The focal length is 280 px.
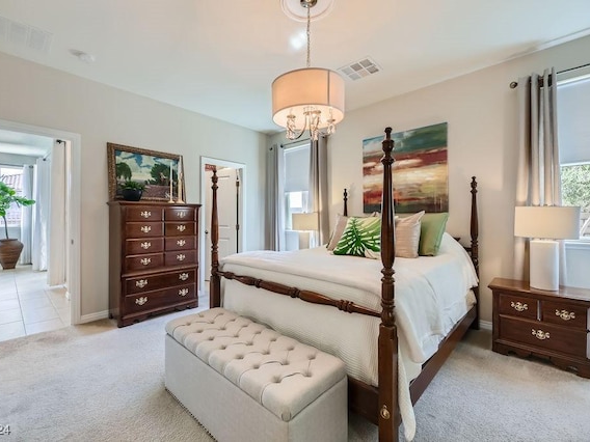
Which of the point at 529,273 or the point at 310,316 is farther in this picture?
the point at 529,273

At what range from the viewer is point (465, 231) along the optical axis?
3.29 metres

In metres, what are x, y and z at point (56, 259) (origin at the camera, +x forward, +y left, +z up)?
(4.73, 4.16, -0.68)

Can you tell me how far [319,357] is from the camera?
152cm

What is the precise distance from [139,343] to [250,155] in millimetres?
3505

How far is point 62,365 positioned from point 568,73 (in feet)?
16.9

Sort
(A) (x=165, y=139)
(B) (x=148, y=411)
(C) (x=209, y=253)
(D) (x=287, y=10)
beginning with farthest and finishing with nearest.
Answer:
(C) (x=209, y=253) > (A) (x=165, y=139) > (D) (x=287, y=10) > (B) (x=148, y=411)

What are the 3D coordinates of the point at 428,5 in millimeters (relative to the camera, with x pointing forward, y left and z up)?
(2200, -1018, 1651)

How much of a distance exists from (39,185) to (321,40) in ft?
23.5

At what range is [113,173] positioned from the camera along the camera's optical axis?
3.42 metres

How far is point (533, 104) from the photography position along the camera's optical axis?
2773 millimetres

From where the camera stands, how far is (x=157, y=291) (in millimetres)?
3380

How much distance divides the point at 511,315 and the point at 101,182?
455 centimetres

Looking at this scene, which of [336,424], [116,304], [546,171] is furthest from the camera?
[116,304]

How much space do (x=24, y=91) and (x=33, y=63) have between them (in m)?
0.32

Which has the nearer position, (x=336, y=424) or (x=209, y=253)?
(x=336, y=424)

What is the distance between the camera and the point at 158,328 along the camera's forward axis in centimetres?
308

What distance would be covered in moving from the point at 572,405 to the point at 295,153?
4332mm

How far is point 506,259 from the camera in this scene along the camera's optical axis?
9.94 feet

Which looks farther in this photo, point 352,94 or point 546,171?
point 352,94

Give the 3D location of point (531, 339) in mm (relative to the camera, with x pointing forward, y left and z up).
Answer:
(2444, -1976, -998)

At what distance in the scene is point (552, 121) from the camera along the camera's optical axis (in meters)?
2.69

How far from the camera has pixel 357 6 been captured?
2179mm
